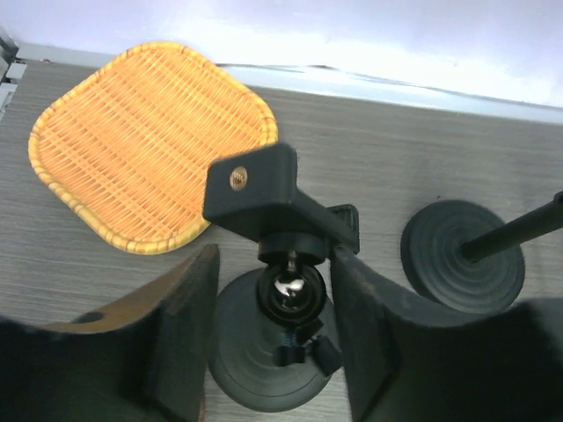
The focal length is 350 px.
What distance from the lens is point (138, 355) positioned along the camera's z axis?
64mm

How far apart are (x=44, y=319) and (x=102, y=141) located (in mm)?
167

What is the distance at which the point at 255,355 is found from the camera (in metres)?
0.267

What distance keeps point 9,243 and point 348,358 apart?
0.325m

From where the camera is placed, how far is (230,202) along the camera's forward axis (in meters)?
0.129

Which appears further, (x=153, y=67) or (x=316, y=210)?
(x=153, y=67)

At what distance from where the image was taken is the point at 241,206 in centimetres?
12.5

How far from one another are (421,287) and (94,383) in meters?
0.294

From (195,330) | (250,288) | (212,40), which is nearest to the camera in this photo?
(195,330)

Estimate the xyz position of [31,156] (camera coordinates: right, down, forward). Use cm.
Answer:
(-22.6, -5.1, 30.8)

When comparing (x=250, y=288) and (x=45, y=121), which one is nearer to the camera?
(x=250, y=288)

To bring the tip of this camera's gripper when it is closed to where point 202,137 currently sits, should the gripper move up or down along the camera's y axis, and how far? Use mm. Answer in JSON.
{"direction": "up", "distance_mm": 93}

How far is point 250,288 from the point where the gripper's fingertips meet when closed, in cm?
15.0

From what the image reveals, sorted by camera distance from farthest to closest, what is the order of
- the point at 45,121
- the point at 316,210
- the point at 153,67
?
the point at 153,67 → the point at 45,121 → the point at 316,210

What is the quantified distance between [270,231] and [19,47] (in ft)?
1.482

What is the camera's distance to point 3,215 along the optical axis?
312 millimetres

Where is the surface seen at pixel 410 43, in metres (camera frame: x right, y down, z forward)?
(0.139, -0.184, 0.372)

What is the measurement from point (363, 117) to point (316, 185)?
0.329 ft

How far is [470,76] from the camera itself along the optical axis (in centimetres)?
40.1

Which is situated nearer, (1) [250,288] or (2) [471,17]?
(1) [250,288]

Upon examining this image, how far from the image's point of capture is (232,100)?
0.349m

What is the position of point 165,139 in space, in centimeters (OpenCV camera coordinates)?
(-11.6, -7.3, 34.3)

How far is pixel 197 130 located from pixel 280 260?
240 millimetres

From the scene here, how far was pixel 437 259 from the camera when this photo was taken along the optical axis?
12.01 inches

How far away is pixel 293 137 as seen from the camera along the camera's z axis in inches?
14.24

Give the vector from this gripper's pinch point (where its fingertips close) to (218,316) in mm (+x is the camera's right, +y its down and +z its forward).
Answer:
(-48, 66, 130)

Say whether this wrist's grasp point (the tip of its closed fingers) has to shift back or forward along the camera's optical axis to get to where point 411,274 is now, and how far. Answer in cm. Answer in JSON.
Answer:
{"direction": "forward", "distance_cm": 16.0}
